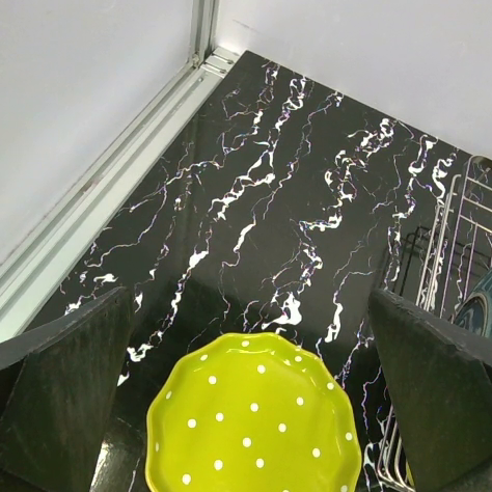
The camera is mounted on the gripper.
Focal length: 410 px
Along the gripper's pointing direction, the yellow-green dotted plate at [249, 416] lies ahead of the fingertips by 1.7 in.
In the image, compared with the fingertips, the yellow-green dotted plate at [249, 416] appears lower.
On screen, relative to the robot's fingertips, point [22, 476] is lower.
